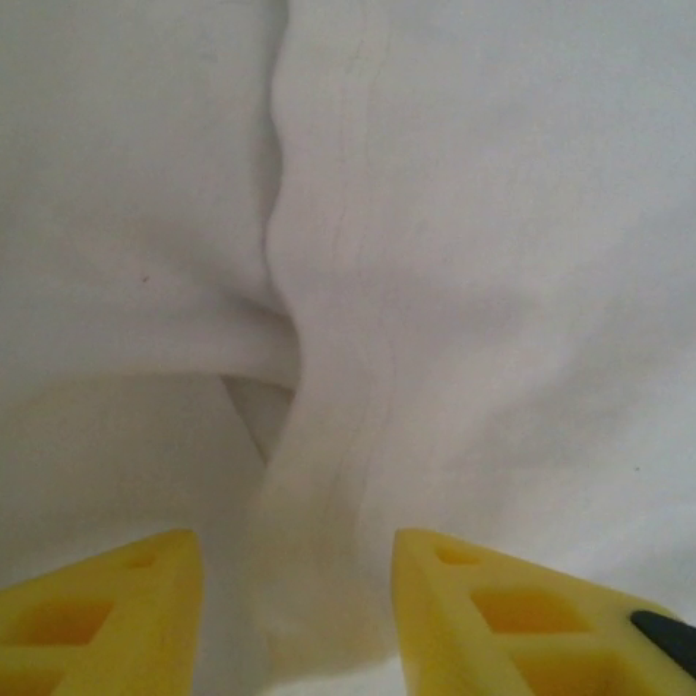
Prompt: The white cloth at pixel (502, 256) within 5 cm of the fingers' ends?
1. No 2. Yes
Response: 1. No

